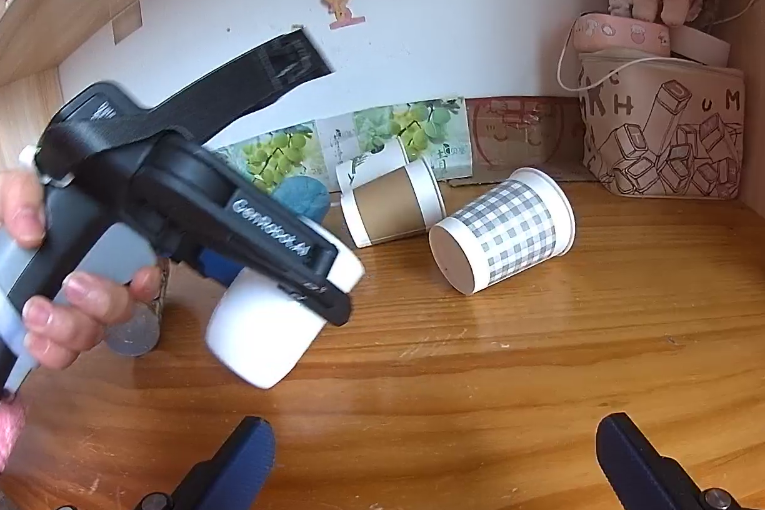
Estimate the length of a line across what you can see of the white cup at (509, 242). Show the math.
Real size ~ 5.6 cm
Edges: (479, 197), (527, 269)
Size in the image = sqrt((527 - 479)**2 + (269 - 197)**2) = 87 px
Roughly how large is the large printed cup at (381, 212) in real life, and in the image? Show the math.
Real size ~ 8.3 cm
Edges: (348, 227), (438, 187)
Size in the image = sqrt((438 - 348)**2 + (227 - 187)**2) = 98 px
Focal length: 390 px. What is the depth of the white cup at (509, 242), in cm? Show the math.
Depth = focal length * real size / size in the image = 390 * 5.6 / 87 = 25.1 cm
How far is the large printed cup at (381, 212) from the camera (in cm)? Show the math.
Depth = focal length * real size / size in the image = 390 * 8.3 / 98 = 33.0 cm
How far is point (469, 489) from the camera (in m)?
0.150
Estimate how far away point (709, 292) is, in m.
0.233
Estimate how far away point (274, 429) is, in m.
0.187
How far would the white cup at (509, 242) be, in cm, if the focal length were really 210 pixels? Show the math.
Depth = focal length * real size / size in the image = 210 * 5.6 / 87 = 13.5 cm
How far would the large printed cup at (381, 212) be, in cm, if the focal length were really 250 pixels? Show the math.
Depth = focal length * real size / size in the image = 250 * 8.3 / 98 = 21.2 cm
